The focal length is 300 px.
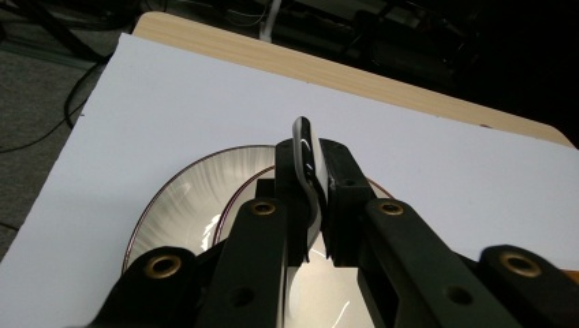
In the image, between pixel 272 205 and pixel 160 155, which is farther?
pixel 160 155

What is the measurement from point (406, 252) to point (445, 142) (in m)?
0.360

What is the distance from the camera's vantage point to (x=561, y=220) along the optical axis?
35.6cm

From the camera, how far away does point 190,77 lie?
286 mm

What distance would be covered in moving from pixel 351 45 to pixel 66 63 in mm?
1078

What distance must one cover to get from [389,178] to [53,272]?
0.268 m

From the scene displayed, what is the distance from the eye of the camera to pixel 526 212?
34.0 centimetres

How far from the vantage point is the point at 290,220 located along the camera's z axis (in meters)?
0.083

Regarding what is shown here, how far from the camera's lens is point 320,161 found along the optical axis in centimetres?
9.7

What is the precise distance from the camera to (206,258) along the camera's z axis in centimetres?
7.0

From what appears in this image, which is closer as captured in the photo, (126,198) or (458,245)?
(126,198)

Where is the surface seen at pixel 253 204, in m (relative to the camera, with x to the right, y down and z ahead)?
(-0.010, 0.011, 0.078)

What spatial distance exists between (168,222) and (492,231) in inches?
12.07

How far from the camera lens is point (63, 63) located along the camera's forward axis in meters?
1.059

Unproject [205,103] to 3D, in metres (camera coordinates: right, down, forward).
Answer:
(-0.077, -0.056, 0.271)

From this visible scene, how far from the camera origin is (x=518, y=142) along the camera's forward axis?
0.440 meters

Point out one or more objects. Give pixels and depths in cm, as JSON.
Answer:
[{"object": "white spoon", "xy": [305, 153], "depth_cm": 9.5}, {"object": "plate", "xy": [182, 196], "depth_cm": 18.3}]
